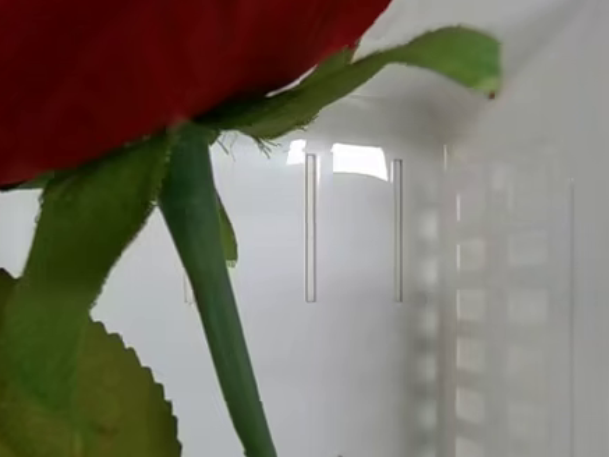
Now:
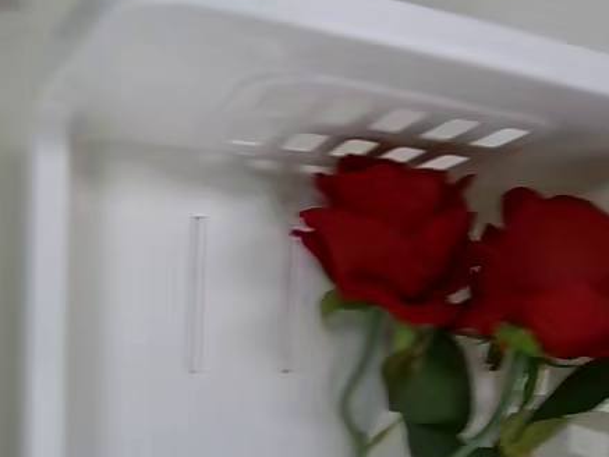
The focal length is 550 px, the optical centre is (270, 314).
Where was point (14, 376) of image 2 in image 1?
out of view
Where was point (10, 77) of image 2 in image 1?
out of view
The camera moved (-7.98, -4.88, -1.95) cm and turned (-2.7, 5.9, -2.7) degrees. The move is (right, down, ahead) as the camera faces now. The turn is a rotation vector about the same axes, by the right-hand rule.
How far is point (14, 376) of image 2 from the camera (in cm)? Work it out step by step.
Match in image 1: out of view, so can't triangulate
Estimated depth ≈ 24.8 cm
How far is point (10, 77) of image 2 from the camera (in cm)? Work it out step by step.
Match in image 1: out of view, so can't triangulate
Estimated depth ≈ 23.7 cm
